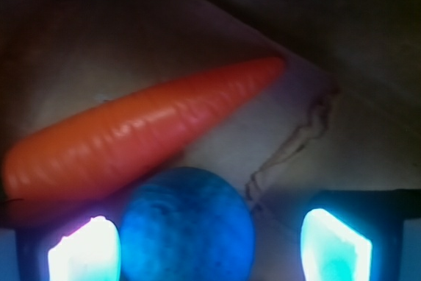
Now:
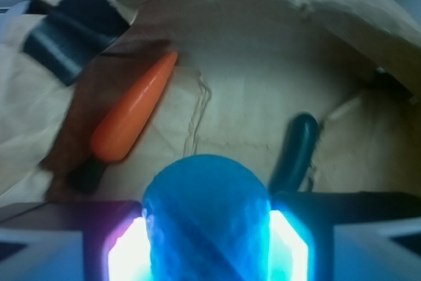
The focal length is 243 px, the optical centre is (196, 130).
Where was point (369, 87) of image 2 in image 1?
out of view
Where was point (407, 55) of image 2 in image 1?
out of view
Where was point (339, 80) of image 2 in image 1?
out of view
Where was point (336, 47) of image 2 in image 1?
out of view
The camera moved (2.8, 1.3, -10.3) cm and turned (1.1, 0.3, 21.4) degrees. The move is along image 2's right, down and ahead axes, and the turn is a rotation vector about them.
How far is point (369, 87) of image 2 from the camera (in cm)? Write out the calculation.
Same point in image 1: out of view, so can't triangulate
Depth by eye ≈ 19.6 cm
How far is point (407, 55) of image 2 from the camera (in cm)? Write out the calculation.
Same point in image 1: out of view, so can't triangulate
Depth by eye ≈ 11.9 cm
